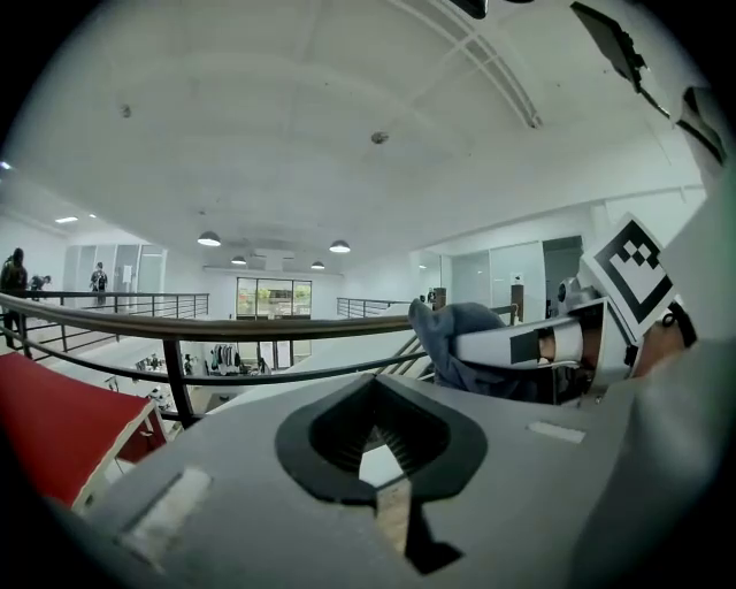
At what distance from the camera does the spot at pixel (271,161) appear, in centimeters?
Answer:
Approximately 247.3 centimeters.
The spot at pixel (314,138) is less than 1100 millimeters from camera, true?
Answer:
Nope.
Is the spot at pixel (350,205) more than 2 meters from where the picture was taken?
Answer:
Yep.
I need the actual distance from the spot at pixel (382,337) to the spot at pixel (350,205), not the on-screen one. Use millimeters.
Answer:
Just about 3315 millimeters.
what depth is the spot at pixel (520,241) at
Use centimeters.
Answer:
About 306.3 centimeters.
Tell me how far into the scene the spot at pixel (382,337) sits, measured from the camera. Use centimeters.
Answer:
248.3 centimeters, roughly.
